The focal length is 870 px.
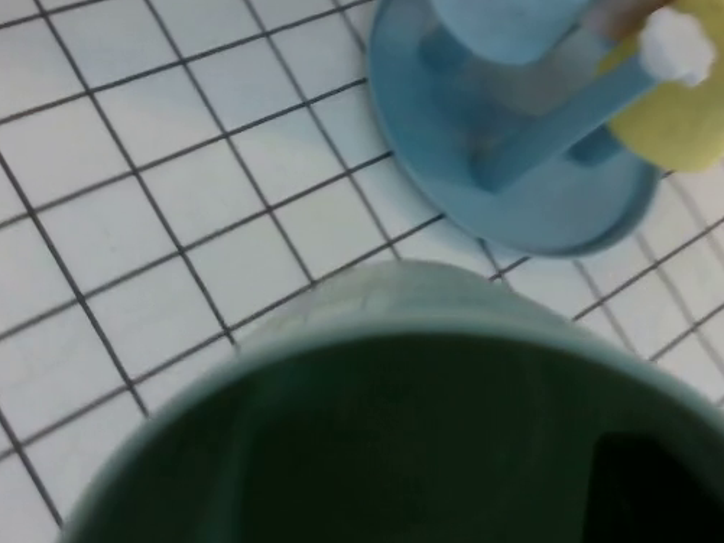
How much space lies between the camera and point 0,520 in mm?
331

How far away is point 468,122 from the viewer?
0.480 meters

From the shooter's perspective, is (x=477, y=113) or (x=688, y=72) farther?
(x=477, y=113)

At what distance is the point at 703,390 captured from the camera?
1.591 ft

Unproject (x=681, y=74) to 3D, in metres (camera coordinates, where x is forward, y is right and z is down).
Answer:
(0.351, 0.125, -0.077)

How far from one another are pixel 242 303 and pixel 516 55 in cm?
17.5

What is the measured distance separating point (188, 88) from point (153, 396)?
0.153 metres

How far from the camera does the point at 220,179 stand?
0.414 meters

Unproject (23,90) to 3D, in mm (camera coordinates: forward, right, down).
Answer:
(391, -152, -82)

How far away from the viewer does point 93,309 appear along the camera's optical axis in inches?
14.55

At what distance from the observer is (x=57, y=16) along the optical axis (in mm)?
409

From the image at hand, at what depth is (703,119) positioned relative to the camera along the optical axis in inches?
16.05

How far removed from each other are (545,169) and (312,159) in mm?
138

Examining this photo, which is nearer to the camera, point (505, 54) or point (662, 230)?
point (505, 54)

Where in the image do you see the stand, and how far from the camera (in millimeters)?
[509, 197], 474 millimeters

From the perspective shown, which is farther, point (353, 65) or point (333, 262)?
point (353, 65)

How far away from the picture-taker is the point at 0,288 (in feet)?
1.176

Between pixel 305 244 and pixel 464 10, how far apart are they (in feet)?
0.427
